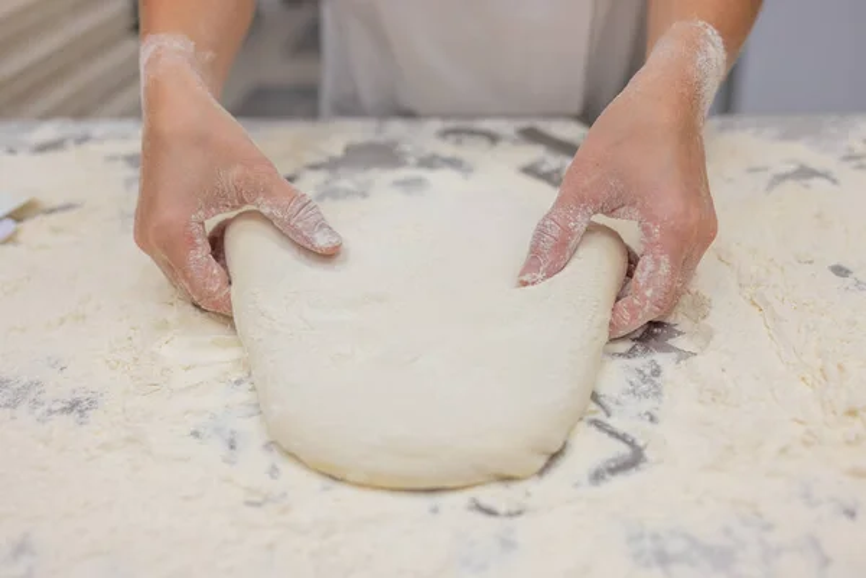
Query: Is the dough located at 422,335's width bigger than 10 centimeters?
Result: Yes
